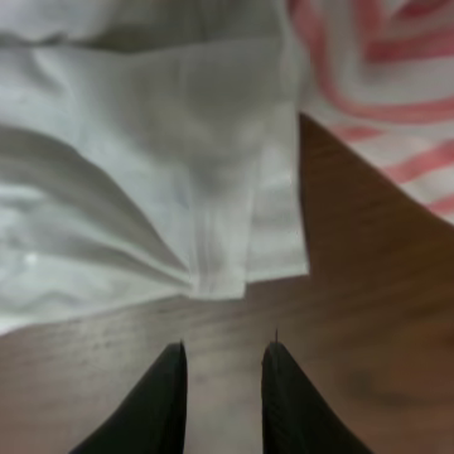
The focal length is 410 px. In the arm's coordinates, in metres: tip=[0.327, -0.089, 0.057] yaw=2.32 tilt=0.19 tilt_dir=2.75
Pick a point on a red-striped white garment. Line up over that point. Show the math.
Red-striped white garment: at (452, 88)
Where the gripper would land: (195, 254)
Error right in the image ~ 0.069 m
Error up in the image ~ 0.063 m
Image right, in the arm's axes = (cos(yaw), sin(yaw)) = (cos(2.32), sin(2.32)) = (-0.681, 0.732)
Image up, in the arm's axes = (-sin(yaw), cos(yaw)) = (-0.732, -0.681)
Move = error right * image right + error up * image up = 0.069 * (-0.681, 0.732) + 0.063 * (-0.732, -0.681) = (-0.093, 0.008) m
Goal = tip + move = (0.327, -0.089) + (-0.093, 0.008) = (0.234, -0.081) m
Distance to move = sqrt((-0.093)**2 + 0.008**2) = 0.093 m
Lined up before the move (within 0.02 m)? 0.093 >= 0.02, so no
